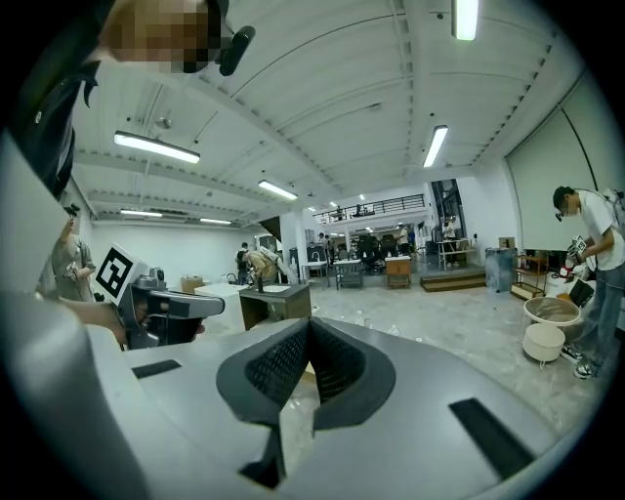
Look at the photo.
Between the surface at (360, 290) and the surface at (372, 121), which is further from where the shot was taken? the surface at (360, 290)
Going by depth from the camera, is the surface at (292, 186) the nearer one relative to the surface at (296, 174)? no
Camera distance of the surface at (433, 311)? around 1.84 metres
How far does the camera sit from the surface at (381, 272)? around 4.02 metres
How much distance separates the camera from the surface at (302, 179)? around 3.30 metres
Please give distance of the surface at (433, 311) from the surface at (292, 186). around 3.94 metres
